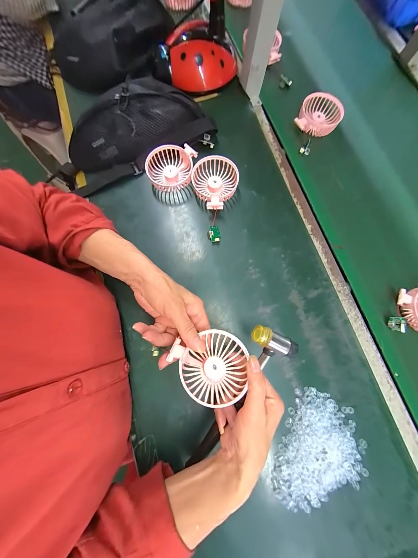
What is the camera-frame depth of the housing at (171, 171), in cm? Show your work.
Edges: (144, 167), (193, 167)
Actual span across the view: about 9.7 cm
Apparent span = 193 - 144 = 49 px
Focal length: about 190 px
Distance from the camera = focal length * actual span / apparent span = 190 * 9.7 / 49 = 37.6 cm
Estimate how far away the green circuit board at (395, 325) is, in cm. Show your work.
Edges: (387, 324), (406, 324)
Actual span across the view: about 3.4 cm
Apparent span = 406 - 387 = 19 px
Distance from the camera = focal length * actual span / apparent span = 190 * 3.4 / 19 = 34.0 cm
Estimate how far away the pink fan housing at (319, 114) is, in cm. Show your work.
Edges: (331, 94), (310, 135)
Actual span across the view: about 10.1 cm
Apparent span = sqrt((331 - 310)^2 + (135 - 94)^2) = 46 px
Distance from the camera = focal length * actual span / apparent span = 190 * 10.1 / 46 = 41.7 cm
